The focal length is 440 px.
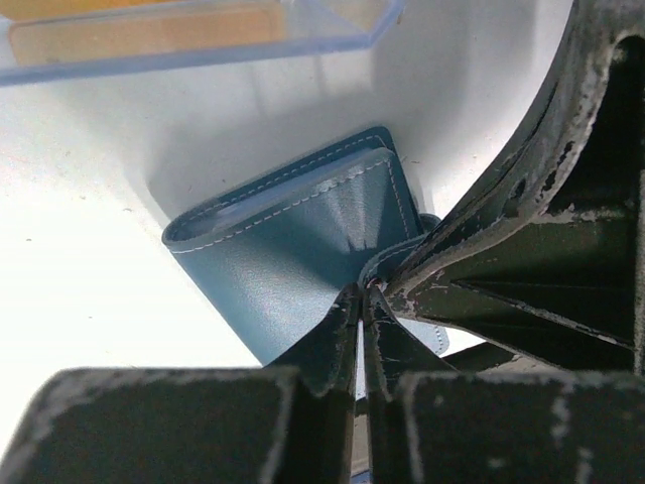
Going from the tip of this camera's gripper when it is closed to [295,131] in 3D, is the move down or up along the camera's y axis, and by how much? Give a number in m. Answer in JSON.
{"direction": "up", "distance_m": 0.053}

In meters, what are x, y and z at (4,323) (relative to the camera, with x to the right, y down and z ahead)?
(-0.103, 0.026, 0.151)

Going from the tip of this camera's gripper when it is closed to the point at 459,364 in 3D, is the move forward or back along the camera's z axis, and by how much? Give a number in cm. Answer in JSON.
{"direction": "forward", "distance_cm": 7.0}

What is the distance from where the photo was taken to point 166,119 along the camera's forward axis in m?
0.126

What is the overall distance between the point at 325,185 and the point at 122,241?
2.66 inches

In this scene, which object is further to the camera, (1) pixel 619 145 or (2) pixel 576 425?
(1) pixel 619 145

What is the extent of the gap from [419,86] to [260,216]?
0.064m

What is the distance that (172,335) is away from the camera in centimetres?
16.9

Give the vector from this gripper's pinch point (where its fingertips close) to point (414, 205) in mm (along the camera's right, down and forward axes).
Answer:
(21, -33, 10)

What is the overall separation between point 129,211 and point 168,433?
118 mm

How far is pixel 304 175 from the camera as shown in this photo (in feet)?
0.440

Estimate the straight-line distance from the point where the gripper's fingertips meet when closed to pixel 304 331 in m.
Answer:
0.025

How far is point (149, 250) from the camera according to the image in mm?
147

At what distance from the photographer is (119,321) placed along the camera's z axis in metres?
0.160

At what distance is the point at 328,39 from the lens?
0.122 m

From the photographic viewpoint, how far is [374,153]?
131mm

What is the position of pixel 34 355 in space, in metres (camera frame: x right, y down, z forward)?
(-0.100, 0.040, 0.161)

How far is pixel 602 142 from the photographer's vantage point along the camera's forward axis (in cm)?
6.6

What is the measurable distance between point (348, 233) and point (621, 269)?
0.251 feet

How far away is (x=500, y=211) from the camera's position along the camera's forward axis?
0.091 m

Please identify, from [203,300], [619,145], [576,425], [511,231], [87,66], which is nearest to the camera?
[576,425]

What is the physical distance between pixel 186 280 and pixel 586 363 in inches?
5.07

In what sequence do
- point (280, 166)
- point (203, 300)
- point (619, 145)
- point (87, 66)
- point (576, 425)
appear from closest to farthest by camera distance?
point (576, 425)
point (619, 145)
point (87, 66)
point (280, 166)
point (203, 300)

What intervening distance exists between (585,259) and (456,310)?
45 millimetres

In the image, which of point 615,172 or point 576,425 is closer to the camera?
point 576,425

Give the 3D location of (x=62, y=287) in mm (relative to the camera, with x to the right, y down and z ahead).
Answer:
(-83, 15, 148)

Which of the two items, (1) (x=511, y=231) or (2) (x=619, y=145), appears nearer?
(2) (x=619, y=145)
